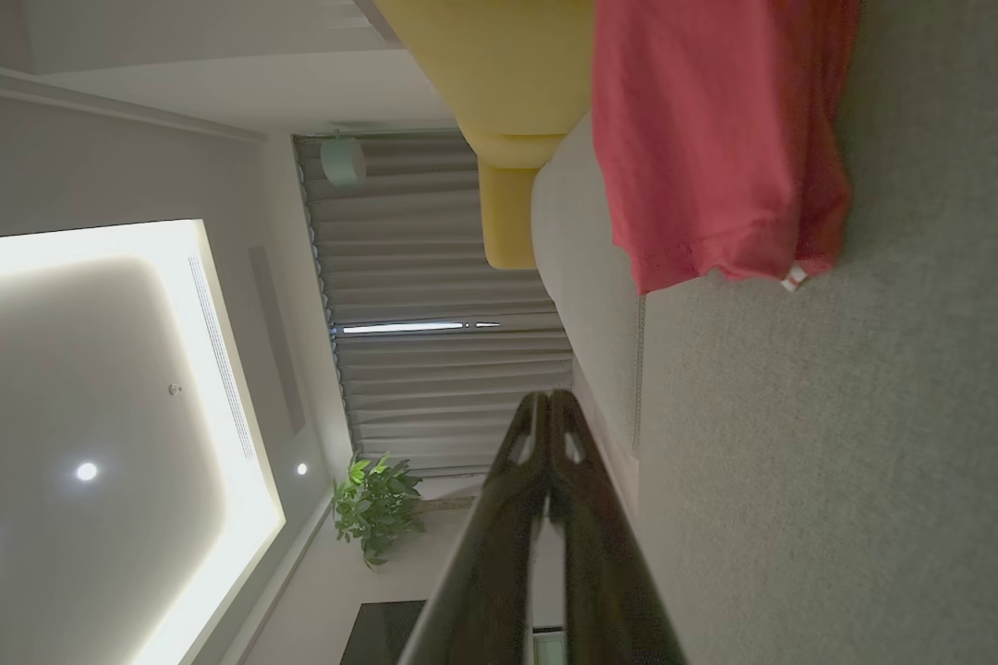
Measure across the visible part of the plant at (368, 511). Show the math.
Real size ≈ 55.8 cm
Edges: (336, 514), (413, 509)
Size in the image = √((413 − 336)² + (514 − 509)²) = 77 px
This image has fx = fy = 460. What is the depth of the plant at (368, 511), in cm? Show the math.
Depth = focal length × real size ÷ size in the image = 460 × 55.8 ÷ 77 = 333.4 cm
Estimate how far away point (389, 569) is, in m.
3.232
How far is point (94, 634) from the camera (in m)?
2.015
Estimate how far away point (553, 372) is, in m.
3.995
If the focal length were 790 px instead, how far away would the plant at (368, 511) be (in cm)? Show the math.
Depth = focal length × real size ÷ size in the image = 790 × 55.8 ÷ 77 = 572.5 cm
